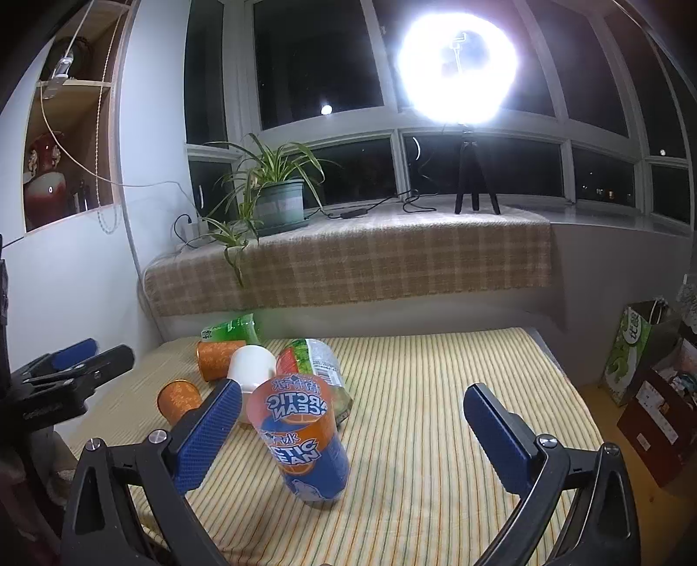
In three-dimensional space, how far apart are the point at <458, 295> and the striped tablecloth at <436, 392> (centimetres)? Answer: About 20.3 centimetres apart.
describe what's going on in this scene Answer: a gripper is reaching over a cloth-covered table with a few cups and packages grouped on it. behind the table there's a windowsill with a potted plant and a light on a tripod. it looks dark outside the windows.
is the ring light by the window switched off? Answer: no, it's on and glowing brightly
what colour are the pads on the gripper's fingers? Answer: the pads are dark blue.
How far away does the point at <306, 475> sit from the point where this was shot (centimetres)? Answer: I'd say 18.1 centimetres.
Which would the camera see as farther away: the striped tablecloth at <436, 392> or the point at <458, 295>? Answer: The more distant is the point at <458, 295>.
